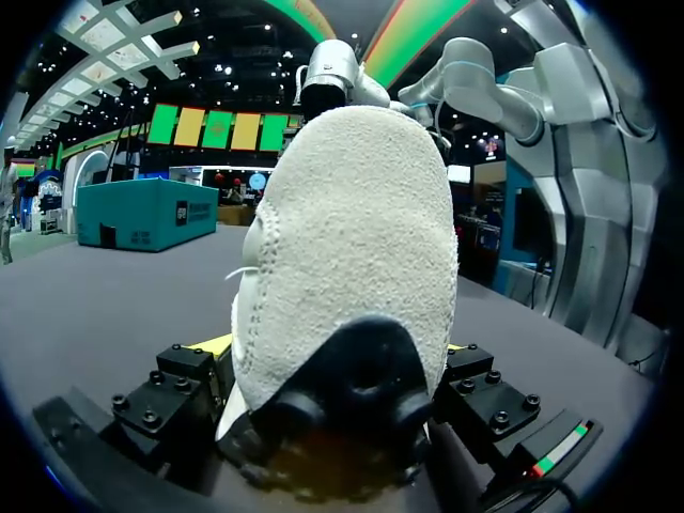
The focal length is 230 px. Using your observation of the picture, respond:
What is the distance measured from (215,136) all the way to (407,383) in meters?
5.71

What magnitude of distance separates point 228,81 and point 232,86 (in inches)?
7.40

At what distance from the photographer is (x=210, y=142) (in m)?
4.18

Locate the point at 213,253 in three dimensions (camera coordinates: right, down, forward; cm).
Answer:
(-23.1, -0.4, 38.9)

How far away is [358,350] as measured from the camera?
0.05 meters

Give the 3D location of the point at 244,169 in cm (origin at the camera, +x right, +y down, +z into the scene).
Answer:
(-201.1, -192.9, 451.5)

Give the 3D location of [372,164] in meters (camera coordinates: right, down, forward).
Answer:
(0.010, -0.024, 0.055)

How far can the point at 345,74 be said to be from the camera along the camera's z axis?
292 millimetres

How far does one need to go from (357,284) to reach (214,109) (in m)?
6.00

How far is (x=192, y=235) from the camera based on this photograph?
0.50 metres

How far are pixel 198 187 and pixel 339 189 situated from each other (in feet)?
1.90

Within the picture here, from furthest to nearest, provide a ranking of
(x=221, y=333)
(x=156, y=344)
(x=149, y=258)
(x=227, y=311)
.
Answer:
(x=149, y=258), (x=227, y=311), (x=221, y=333), (x=156, y=344)

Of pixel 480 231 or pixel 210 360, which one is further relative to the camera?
pixel 480 231

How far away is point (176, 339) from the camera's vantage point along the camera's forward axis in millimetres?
127

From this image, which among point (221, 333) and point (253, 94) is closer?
point (221, 333)

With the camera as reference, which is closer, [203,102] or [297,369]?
[297,369]

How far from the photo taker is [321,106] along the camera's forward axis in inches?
10.83

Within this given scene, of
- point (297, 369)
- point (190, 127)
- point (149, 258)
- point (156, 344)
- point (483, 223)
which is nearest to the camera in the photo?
point (297, 369)

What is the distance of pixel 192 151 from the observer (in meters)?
4.09

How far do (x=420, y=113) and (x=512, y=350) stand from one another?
29.82 inches

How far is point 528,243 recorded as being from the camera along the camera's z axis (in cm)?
92.2

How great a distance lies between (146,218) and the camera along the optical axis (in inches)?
12.32

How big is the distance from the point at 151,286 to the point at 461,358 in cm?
29.0
